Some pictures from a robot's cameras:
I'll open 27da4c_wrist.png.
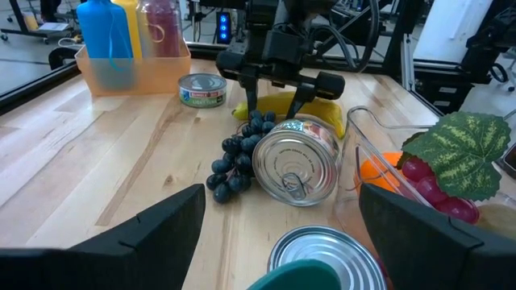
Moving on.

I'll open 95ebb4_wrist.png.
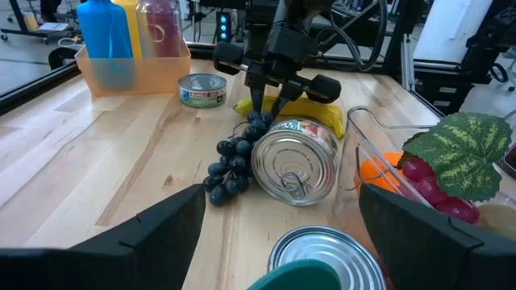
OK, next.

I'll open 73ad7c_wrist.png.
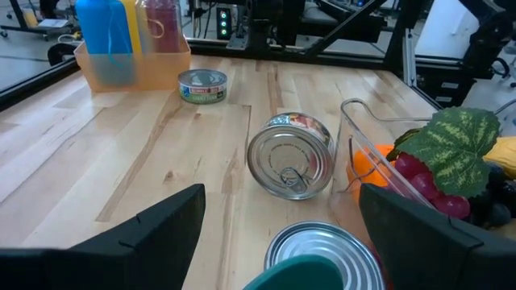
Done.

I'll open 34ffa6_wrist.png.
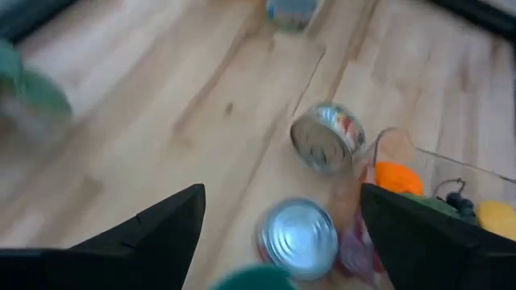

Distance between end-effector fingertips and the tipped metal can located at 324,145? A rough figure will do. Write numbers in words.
Two hundred two millimetres.
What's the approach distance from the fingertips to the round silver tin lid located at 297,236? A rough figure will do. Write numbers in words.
One hundred thirty-two millimetres.
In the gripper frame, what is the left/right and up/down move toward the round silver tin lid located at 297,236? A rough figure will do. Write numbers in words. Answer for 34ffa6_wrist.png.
Right: twenty-nine millimetres, then down: one hundred twenty-eight millimetres.
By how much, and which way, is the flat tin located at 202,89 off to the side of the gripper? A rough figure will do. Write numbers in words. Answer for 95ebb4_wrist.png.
Left: one hundred nine millimetres.
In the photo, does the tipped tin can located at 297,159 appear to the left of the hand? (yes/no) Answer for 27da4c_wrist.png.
No.
